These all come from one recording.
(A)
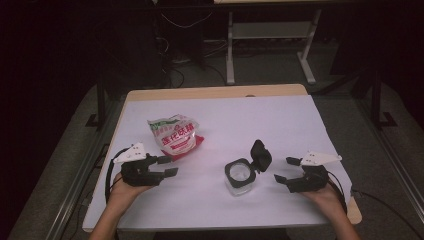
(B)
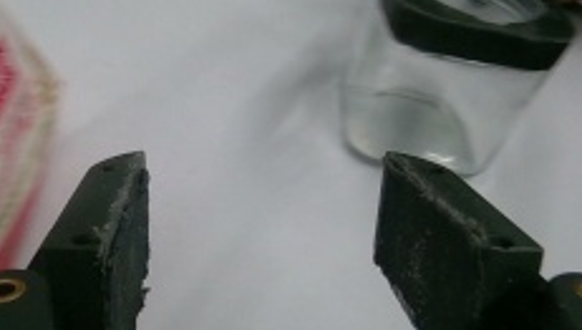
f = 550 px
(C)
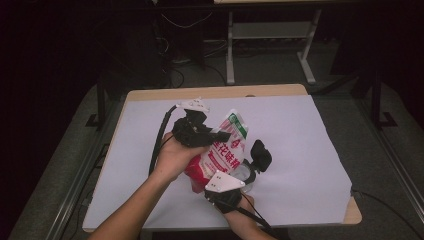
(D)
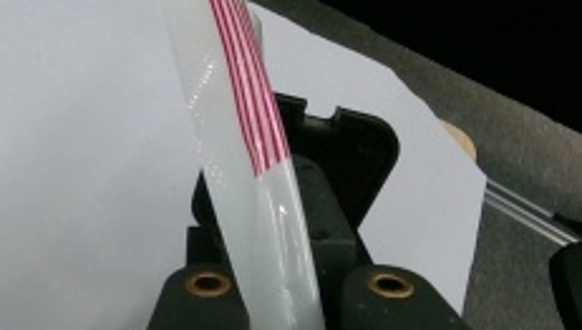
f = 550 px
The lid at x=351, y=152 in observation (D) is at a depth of 21.9 centimetres.
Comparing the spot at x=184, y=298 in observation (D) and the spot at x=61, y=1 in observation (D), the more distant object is the spot at x=61, y=1 in observation (D).
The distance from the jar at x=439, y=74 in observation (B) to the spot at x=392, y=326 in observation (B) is 10.3 centimetres.
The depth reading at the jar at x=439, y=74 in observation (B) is 23.6 centimetres.
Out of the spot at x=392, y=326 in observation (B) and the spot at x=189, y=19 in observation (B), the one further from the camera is the spot at x=189, y=19 in observation (B).
